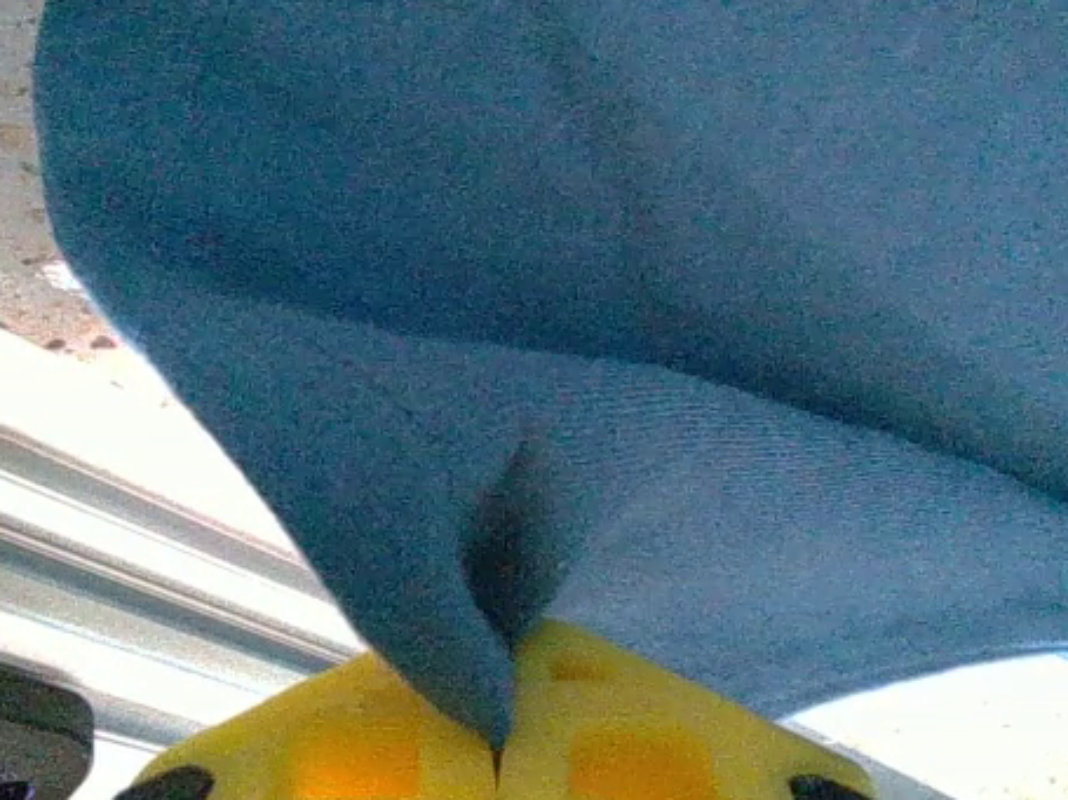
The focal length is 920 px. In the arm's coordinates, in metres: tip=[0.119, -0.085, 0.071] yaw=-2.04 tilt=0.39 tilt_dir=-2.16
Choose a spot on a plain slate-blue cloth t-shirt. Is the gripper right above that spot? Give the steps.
Plain slate-blue cloth t-shirt: at (665, 200)
Where the gripper would land: (348, 367)
Gap right in the image ~ 0.051 m
Gap up in the image ~ 0.024 m
Image right, in the arm's axes = (cos(yaw), sin(yaw)) = (cos(-2.04), sin(-2.04)) = (-0.452, -0.892)
Image up, in the arm's axes = (-sin(yaw), cos(yaw)) = (0.892, -0.452)
Move = gap right * image right + gap up * image up = 0.051 * (-0.452, -0.892) + 0.024 * (0.892, -0.452) = (-0.002, -0.056) m
Goal = tip + move = (0.119, -0.085) + (-0.002, -0.056) = (0.117, -0.141) m
Length of the move = sqrt((-0.002)**2 + (-0.056)**2) = 0.056 m
Lined up (within 0.02 m)? 0.056 >= 0.02, so no
